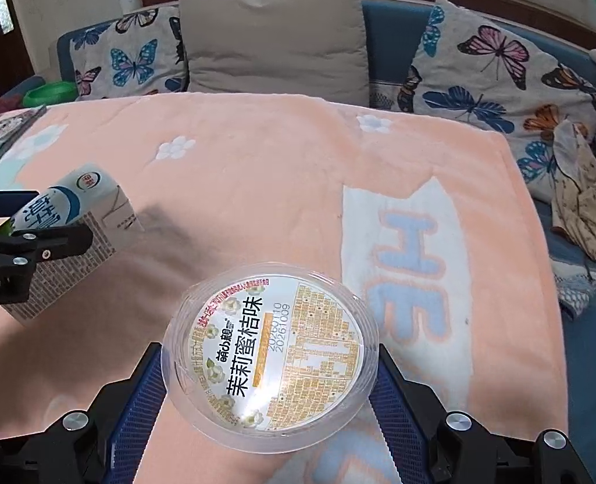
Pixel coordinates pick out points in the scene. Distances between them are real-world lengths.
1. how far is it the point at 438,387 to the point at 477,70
about 36.5 in
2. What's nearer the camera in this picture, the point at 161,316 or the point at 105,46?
the point at 161,316
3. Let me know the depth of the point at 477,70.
about 31.5 in
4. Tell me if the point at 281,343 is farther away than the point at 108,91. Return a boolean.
false
